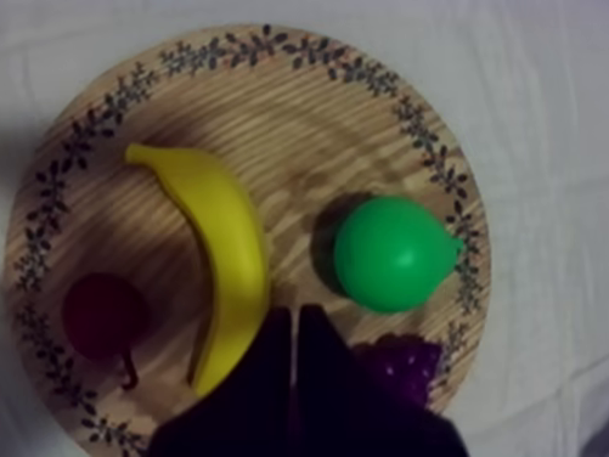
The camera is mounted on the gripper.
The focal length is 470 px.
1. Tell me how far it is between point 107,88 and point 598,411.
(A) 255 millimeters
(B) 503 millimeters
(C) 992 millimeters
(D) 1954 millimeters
B
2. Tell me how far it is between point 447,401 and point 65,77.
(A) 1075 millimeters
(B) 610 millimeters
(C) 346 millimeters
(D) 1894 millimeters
C
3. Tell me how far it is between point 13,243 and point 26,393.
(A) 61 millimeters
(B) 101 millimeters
B
